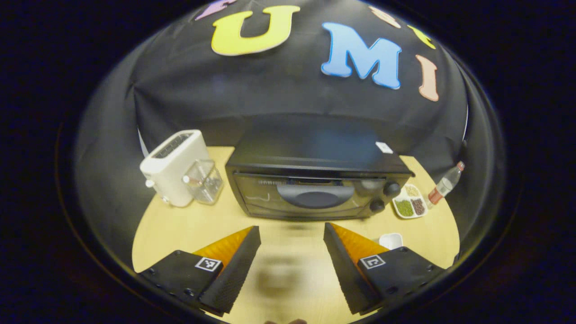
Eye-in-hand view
Operator: The point at (239, 186) or the table at (180, 225), farther from camera?
Robot: table at (180, 225)
Operator: dist the point at (218, 251) to the table at (180, 225)? I need it in cm. Digits only.
Robot: 33.2
Operator: What's the camera depth reading for the point at (326, 195)? I need it in cm. Digits only.
Robot: 19.7
Operator: So how far away from us is the point at (395, 147) in this picture? I need it in cm. Digits only.
Robot: 62.9
Operator: The point at (218, 251) vs the point at (322, 261): is the first one nearer the camera?
Robot: Yes
